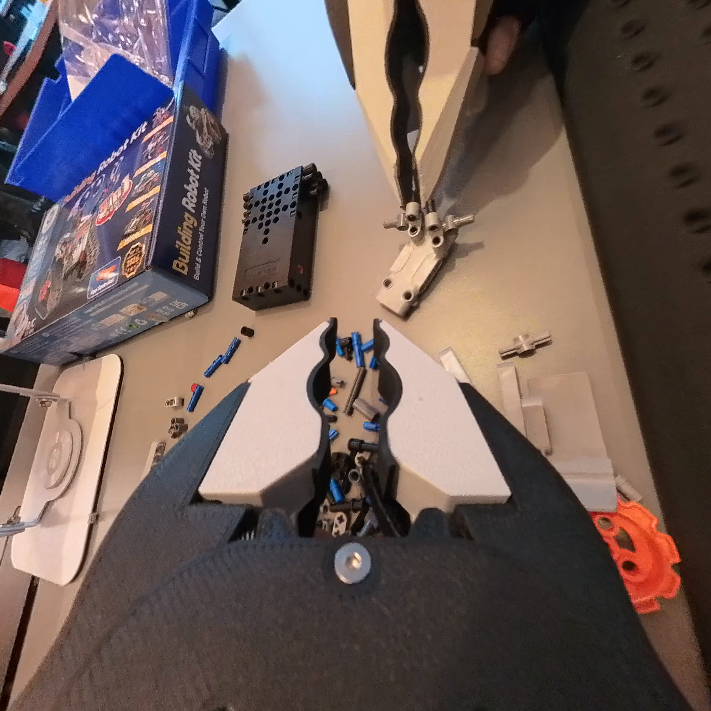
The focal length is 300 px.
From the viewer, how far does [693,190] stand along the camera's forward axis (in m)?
0.117

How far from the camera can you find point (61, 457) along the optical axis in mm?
324

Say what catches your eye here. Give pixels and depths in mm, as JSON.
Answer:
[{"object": "white plate", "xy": [65, 442], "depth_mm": 329}, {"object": "black perforated box", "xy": [277, 246], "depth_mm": 221}, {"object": "blue kit box", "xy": [115, 230], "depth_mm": 281}]

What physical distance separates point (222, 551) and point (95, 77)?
0.462 meters

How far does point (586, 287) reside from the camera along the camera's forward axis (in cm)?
14.3

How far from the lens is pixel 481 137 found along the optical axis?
19.1cm

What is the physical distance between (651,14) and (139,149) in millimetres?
403

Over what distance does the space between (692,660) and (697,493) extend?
5.7 centimetres

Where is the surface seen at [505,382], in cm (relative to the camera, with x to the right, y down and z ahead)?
(7.2, 1.3, 14.4)

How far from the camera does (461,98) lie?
0.134 meters

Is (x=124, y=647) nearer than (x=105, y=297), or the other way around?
(x=124, y=647)

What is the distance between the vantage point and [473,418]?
0.082 metres

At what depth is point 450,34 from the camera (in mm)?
125

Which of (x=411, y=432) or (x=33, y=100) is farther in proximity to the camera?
(x=33, y=100)

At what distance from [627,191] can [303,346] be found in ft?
0.512

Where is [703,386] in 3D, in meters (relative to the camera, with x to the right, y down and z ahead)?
(0.121, 0.011, 0.103)

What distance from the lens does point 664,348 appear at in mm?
113

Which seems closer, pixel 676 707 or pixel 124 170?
pixel 676 707
